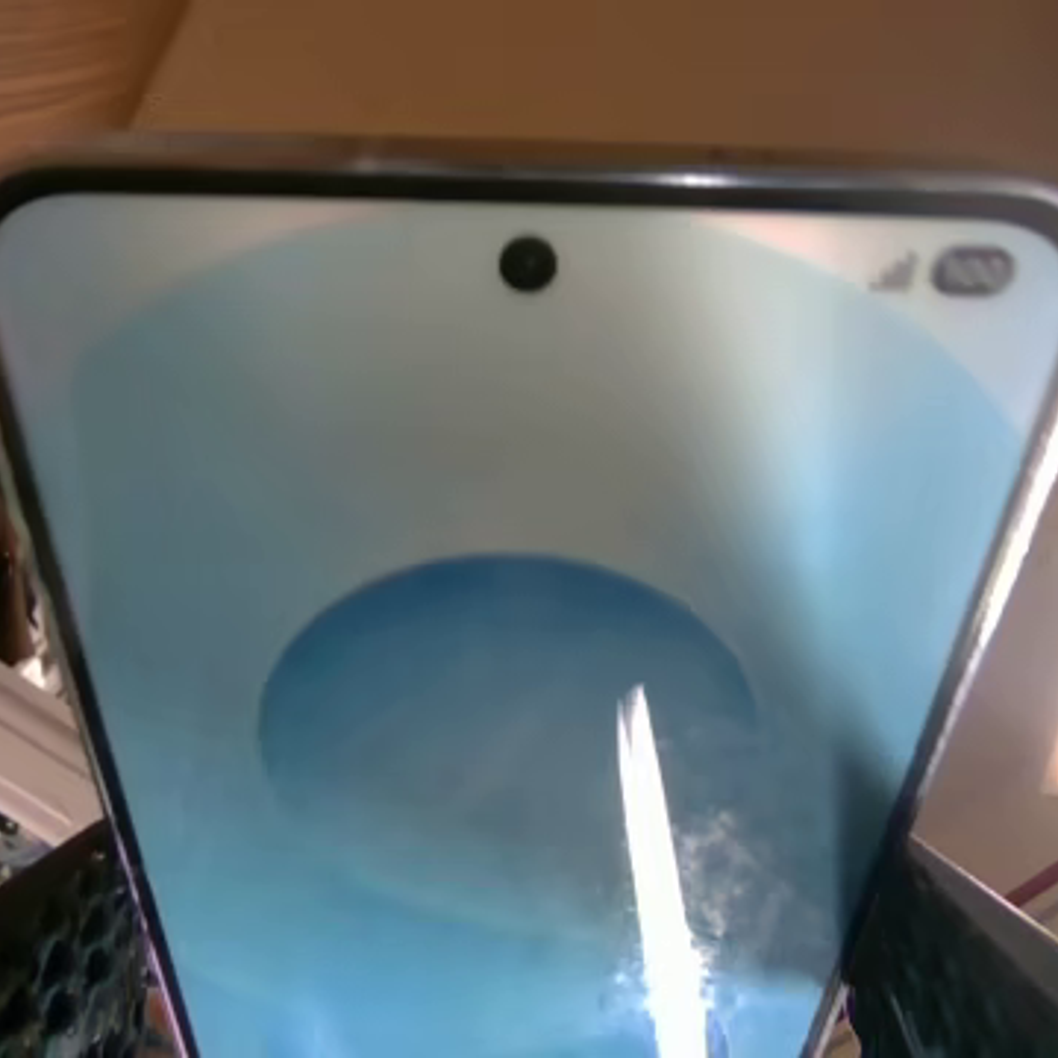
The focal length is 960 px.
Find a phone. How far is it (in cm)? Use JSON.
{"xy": [533, 451], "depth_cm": 6.8}
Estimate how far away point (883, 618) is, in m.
0.074
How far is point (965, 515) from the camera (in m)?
0.069
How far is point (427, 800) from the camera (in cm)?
8.3
